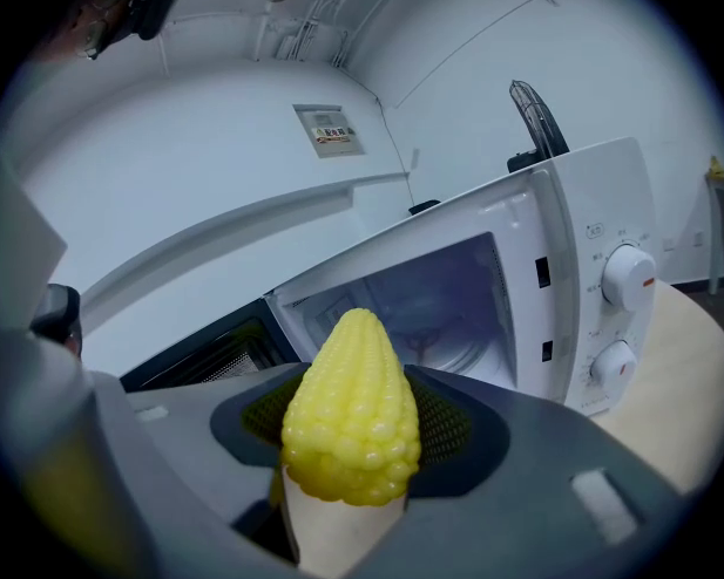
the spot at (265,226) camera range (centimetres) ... 94.6
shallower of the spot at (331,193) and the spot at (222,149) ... spot at (222,149)
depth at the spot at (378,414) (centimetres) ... 6.2
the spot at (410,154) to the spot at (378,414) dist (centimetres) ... 184.0
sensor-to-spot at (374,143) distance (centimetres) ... 122.1
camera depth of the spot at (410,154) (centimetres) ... 132.6
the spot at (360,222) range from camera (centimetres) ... 126.1
